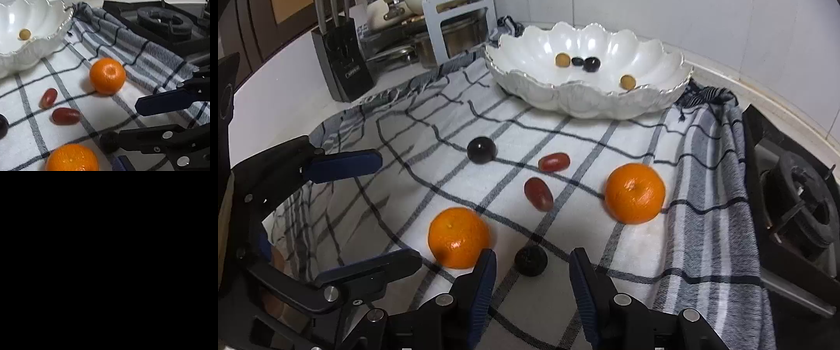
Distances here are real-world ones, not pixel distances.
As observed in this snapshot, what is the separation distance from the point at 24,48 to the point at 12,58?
0.069 feet

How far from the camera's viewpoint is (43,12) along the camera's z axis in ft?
1.306

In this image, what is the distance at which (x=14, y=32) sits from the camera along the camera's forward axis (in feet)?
1.296

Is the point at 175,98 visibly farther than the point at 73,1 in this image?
No

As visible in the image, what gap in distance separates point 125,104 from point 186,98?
0.099m

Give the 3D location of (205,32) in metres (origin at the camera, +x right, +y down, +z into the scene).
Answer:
(0.219, -0.112, 0.378)

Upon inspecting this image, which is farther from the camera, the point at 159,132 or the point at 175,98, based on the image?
the point at 175,98

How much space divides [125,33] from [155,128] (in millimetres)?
221

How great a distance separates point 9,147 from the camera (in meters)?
0.186

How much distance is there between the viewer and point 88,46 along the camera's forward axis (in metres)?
0.356

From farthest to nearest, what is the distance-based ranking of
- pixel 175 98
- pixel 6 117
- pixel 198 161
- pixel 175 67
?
pixel 175 67 > pixel 6 117 > pixel 175 98 > pixel 198 161

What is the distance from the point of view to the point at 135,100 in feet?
0.838

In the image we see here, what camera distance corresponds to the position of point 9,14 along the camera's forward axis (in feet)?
1.334

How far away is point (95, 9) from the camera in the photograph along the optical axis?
0.400 m

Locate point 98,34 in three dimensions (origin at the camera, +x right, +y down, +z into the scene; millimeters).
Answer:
(-11, -102, 391)

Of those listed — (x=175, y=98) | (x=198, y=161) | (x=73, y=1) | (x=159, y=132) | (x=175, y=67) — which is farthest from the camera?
(x=73, y=1)

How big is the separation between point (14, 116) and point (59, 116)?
6.0 centimetres

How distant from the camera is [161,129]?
0.432ft

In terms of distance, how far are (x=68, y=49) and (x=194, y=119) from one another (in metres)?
0.235

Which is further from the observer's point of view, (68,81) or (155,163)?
(68,81)

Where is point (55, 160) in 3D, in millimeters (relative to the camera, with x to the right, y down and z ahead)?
(-38, 59, 146)

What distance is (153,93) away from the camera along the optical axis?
25.5cm

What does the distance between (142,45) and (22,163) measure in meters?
0.236
